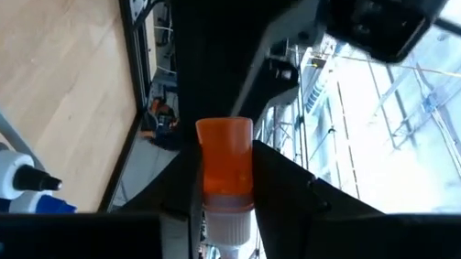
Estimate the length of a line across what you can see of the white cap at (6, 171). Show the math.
Actual size ≈ 2.6 cm
Opposite edges: (0, 197), (12, 151)
Size in pixels = sqrt((12 - 0)^2 + (197 - 151)^2) = 48 px
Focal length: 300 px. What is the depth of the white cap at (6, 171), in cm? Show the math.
Distance from the camera = focal length * actual size / size in pixels = 300 * 2.6 / 48 = 16.2 cm
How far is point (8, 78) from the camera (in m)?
0.300
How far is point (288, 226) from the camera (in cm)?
6.8
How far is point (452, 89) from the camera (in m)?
2.614
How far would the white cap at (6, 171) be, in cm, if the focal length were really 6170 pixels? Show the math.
Distance from the camera = focal length * actual size / size in pixels = 6170 * 2.6 / 48 = 334.2 cm
